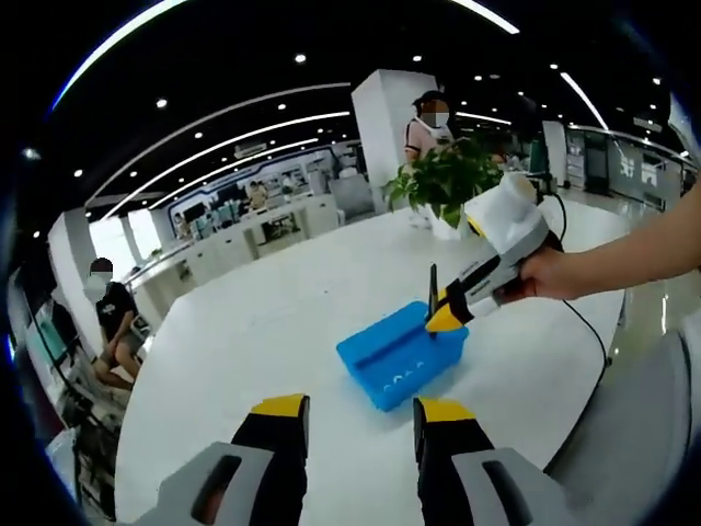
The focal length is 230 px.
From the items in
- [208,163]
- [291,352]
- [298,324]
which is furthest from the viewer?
[208,163]

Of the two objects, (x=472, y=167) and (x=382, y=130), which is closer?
(x=472, y=167)

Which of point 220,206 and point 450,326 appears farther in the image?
point 220,206

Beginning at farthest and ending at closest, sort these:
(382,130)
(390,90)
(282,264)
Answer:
1. (382,130)
2. (390,90)
3. (282,264)

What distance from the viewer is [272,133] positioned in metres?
4.09

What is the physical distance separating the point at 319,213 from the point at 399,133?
142.9 centimetres

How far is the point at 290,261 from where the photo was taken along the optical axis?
87.9 cm

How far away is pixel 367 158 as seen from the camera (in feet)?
10.17

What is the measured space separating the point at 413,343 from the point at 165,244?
584.2 centimetres

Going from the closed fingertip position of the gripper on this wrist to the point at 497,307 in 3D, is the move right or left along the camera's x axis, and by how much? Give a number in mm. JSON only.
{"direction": "right", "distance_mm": 137}

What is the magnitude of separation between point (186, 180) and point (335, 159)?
3746mm

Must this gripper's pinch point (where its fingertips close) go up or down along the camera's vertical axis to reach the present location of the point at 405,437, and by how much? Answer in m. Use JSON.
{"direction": "down", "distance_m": 0.134}

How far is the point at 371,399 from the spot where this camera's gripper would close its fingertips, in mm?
197

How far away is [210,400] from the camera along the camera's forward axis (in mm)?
337

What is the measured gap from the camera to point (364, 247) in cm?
83.6

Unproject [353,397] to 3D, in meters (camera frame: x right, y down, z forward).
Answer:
(-0.015, 0.167, 0.316)

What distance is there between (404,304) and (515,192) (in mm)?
357

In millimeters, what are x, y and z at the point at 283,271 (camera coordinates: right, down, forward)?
(-294, -50, 810)

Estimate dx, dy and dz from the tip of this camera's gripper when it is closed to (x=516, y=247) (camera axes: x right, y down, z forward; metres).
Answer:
(0.139, -0.094, 0.064)

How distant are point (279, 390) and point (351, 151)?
5.87m

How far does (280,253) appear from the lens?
1.01 meters

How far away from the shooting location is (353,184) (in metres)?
2.39

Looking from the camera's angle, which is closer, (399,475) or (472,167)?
(399,475)

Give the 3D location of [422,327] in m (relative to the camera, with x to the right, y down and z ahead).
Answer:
(0.108, 0.078, 0.412)

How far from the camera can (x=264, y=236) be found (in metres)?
4.16

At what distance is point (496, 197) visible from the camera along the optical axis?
0.18m

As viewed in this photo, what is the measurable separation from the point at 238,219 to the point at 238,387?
4.67m
